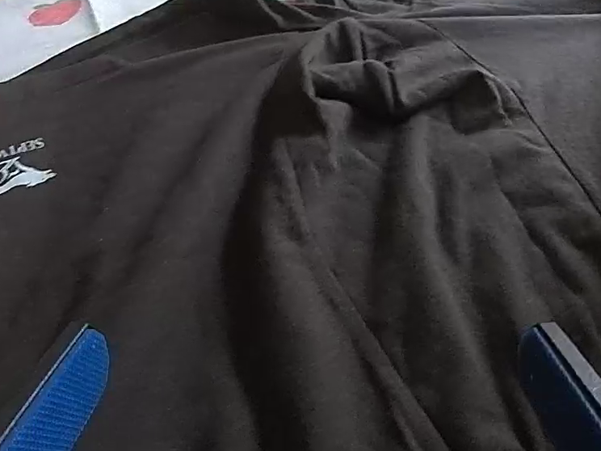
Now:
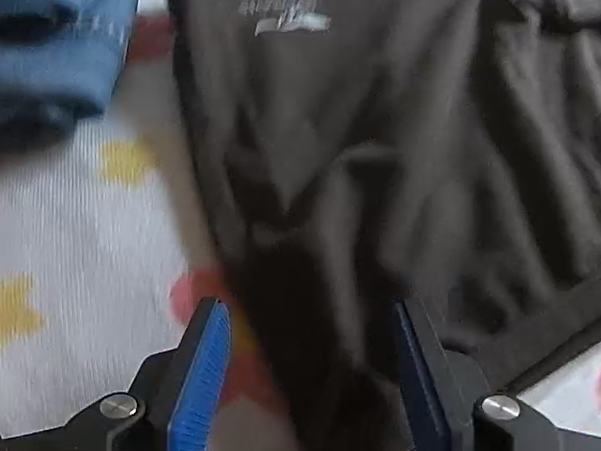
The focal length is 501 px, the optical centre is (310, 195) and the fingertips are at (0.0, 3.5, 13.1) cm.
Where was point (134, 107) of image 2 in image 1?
out of view
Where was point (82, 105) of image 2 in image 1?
out of view
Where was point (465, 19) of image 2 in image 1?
[227, 141]
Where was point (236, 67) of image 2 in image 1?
out of view
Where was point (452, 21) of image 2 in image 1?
[207, 148]
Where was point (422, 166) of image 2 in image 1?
[122, 425]
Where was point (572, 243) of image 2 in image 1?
out of view
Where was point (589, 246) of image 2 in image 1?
out of view
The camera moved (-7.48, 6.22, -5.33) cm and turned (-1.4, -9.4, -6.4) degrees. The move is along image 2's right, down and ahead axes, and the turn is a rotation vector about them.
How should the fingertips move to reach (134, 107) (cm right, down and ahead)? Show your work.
Same point in image 1: out of view, so can't triangulate
Estimated depth ≈ 19.6 cm
Right of the camera ≈ -7.3 cm
Down from the camera ≈ -3.6 cm
Offset = (right, down, depth) - fingertips = (-7.3, -3.6, 19.6) - (0.0, 3.5, 13.1) = (-7.3, -7.1, 6.5) cm
Would closing now pinch that exact spot? no
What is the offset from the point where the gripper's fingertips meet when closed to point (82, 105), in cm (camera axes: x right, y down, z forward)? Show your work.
Same point in image 1: out of view, so can't triangulate
Estimated depth ≈ 17.0 cm
Right of the camera ≈ -8.4 cm
Down from the camera ≈ -3.3 cm
Offset = (right, down, depth) - fingertips = (-8.4, -3.3, 17.0) - (0.0, 3.5, 13.1) = (-8.4, -6.8, 3.9) cm
Would closing now pinch that exact spot? no
